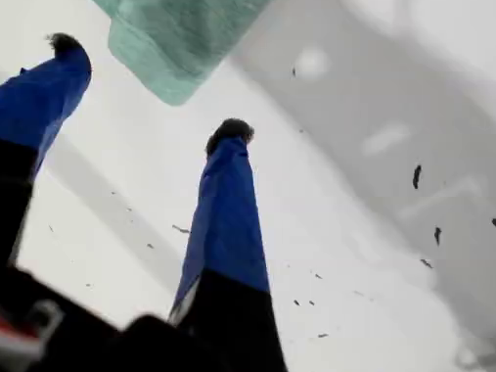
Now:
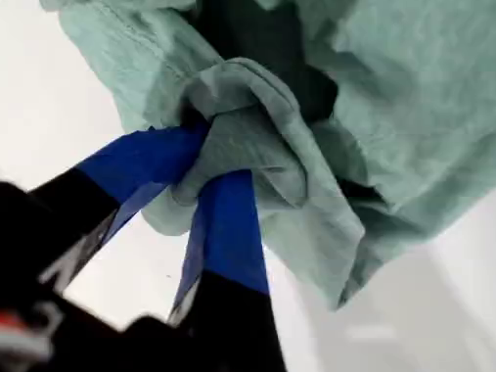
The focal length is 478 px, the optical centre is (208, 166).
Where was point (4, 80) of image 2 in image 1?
out of view
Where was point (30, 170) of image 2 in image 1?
out of view
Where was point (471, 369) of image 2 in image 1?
out of view
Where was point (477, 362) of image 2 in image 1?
out of view
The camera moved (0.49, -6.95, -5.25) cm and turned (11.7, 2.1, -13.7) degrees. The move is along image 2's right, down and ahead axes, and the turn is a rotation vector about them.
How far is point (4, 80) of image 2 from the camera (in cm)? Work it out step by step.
In image 1: out of view, so can't triangulate
Estimated depth ≈ 27.0 cm
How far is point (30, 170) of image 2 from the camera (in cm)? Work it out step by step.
In image 1: out of view, so can't triangulate
Estimated depth ≈ 28.2 cm
